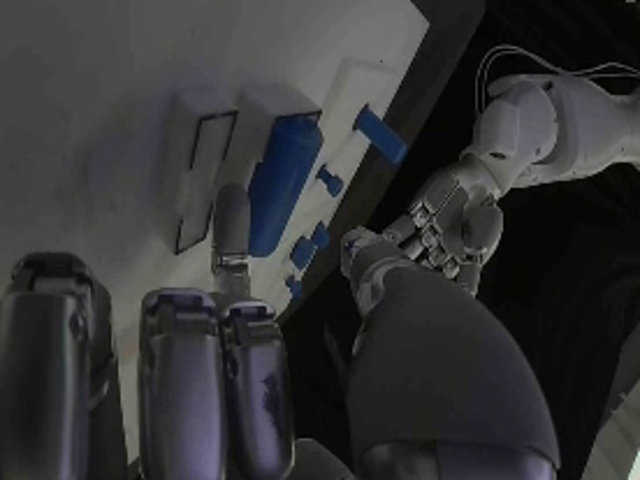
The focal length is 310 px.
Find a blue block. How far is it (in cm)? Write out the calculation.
Position in the image: (284, 182)
Edges: (254, 172), (301, 191)
Size in pixels = √((301 − 254)² + (191 − 172)²) = 51 px
Physical size ≈ 2.2 cm
Depth = focal length × physical size ÷ size in pixels = 310 × 2.2 ÷ 51 = 13.4 cm
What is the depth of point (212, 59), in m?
0.095
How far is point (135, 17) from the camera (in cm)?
6.5
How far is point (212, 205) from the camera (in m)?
0.129
